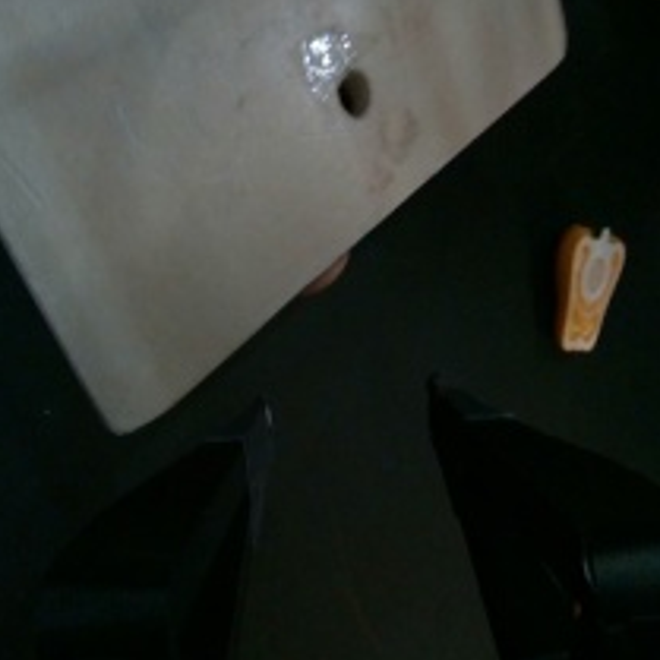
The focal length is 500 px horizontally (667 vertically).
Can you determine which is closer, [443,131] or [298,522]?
[443,131]

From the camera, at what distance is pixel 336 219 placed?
114mm

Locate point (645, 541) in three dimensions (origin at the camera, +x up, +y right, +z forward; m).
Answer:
(-0.023, 0.047, 0.072)

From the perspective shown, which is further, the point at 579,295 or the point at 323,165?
the point at 579,295

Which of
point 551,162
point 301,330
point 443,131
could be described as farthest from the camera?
point 551,162

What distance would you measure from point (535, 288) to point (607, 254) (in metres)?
0.044

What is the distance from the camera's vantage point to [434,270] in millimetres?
267

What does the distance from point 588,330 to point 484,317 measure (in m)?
0.074

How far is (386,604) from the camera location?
264mm

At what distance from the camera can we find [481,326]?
28.5 cm

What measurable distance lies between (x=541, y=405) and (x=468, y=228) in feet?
0.339

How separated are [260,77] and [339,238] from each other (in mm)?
31

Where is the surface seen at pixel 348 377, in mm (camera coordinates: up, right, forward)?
(-18, 9, 246)

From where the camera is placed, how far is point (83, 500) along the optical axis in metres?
0.194

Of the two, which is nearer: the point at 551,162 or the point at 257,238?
the point at 257,238

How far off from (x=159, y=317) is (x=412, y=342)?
18.5cm

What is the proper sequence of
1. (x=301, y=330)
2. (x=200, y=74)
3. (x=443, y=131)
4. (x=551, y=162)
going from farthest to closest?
(x=551, y=162)
(x=301, y=330)
(x=443, y=131)
(x=200, y=74)

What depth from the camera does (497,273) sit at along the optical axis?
0.288 metres

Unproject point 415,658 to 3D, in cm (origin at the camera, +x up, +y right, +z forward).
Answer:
(-13.9, 4.8, 27.6)

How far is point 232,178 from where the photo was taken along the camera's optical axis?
0.101 meters

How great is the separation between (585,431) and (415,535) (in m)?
0.146

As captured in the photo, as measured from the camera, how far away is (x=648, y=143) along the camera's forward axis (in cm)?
34.9

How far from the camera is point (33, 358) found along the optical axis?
18.4 cm
